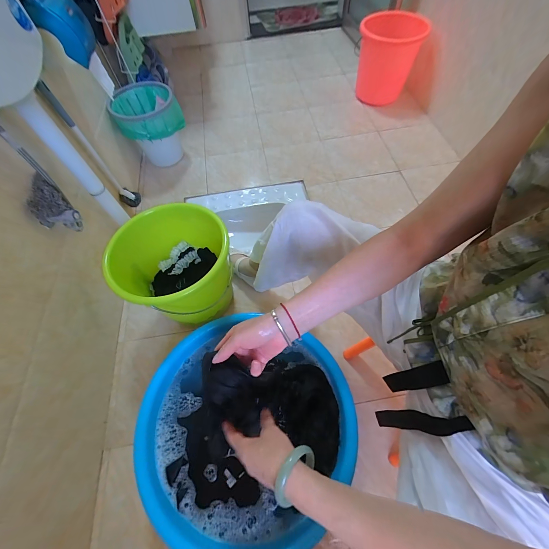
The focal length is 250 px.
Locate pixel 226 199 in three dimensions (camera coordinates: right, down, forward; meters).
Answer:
(-0.218, -0.340, 1.147)

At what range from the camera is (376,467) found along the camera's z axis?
660 mm

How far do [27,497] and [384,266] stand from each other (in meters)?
0.798

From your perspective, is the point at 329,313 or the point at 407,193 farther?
the point at 407,193

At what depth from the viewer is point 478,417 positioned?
27.2cm

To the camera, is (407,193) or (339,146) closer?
(407,193)

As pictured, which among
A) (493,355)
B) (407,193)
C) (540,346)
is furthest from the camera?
(407,193)

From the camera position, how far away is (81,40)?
2.212 feet

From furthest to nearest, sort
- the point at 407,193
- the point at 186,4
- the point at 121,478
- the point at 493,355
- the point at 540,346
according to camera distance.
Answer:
the point at 186,4 → the point at 407,193 → the point at 121,478 → the point at 493,355 → the point at 540,346

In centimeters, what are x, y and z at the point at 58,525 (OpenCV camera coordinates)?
(-47.5, 55.2, 55.5)

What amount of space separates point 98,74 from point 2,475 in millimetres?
1020

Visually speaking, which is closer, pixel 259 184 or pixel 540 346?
pixel 540 346

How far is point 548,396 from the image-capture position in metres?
0.208

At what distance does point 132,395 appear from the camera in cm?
77.5

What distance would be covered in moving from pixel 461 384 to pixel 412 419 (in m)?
0.207

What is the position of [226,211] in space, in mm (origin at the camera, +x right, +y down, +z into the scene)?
(-216, -280, 1127)

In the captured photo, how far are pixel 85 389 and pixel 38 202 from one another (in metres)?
0.493

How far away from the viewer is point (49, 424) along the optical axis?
56.3cm

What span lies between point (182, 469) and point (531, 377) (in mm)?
659

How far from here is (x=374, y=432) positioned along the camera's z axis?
0.702m

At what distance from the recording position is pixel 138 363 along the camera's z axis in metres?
0.814

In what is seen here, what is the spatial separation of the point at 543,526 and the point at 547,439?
0.188 m

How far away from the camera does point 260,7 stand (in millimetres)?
1897
